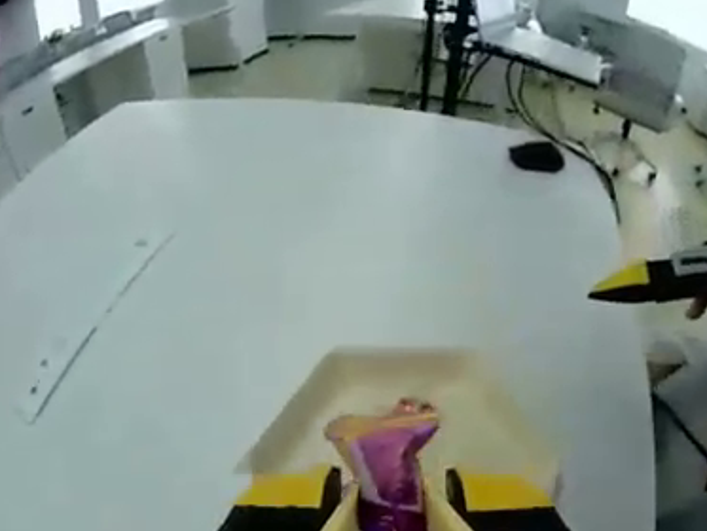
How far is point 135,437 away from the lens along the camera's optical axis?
29.0 centimetres

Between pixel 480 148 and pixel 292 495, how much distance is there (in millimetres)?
635

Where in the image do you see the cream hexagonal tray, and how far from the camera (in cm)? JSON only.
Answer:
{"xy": [503, 418], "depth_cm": 27.5}

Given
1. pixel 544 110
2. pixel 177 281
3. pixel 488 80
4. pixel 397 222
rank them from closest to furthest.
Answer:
1. pixel 177 281
2. pixel 397 222
3. pixel 488 80
4. pixel 544 110

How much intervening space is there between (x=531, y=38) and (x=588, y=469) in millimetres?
903

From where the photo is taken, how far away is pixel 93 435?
28.8 centimetres

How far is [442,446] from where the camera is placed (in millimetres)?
275

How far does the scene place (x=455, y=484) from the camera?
3.47 inches

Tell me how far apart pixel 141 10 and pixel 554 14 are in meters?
4.779

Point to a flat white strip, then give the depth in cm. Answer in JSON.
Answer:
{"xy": [90, 327], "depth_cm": 37.8}

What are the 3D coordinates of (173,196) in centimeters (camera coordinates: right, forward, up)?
(-27.0, 55.2, 10.6)

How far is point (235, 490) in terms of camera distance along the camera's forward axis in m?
0.260

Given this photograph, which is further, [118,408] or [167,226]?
[167,226]

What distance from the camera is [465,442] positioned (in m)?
0.277

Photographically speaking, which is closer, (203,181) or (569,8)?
(203,181)

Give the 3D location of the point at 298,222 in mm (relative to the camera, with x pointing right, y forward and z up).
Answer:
(-68, 488, 53)

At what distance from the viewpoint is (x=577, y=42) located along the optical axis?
10.239 ft

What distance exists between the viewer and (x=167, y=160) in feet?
2.106

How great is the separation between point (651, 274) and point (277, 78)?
3565 millimetres
